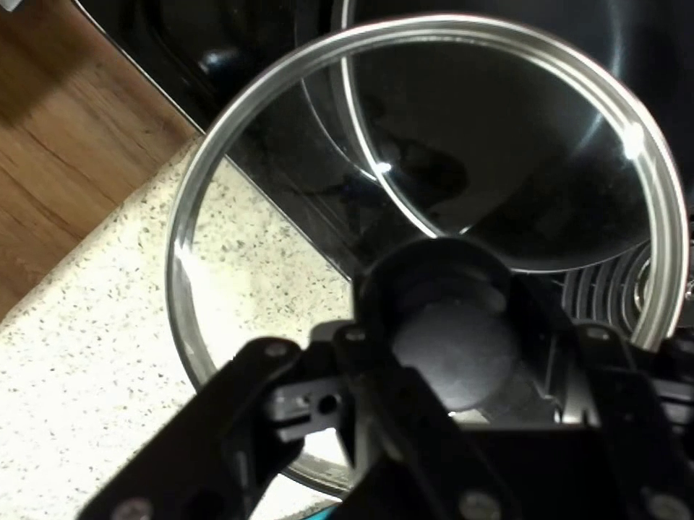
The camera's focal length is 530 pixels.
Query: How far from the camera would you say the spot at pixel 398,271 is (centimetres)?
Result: 15.6 centimeters.
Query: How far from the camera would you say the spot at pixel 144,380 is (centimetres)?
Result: 38.3 centimeters.
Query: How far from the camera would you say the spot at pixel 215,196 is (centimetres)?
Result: 35.1 centimeters.
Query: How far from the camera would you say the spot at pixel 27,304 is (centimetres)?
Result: 35.8 centimeters.
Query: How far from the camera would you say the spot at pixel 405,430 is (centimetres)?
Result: 8.7 centimeters.
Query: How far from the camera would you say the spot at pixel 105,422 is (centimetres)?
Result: 38.8 centimeters.
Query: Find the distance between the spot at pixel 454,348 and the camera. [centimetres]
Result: 14.6 centimeters.
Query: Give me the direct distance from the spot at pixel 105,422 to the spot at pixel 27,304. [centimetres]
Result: 10.2 centimeters.
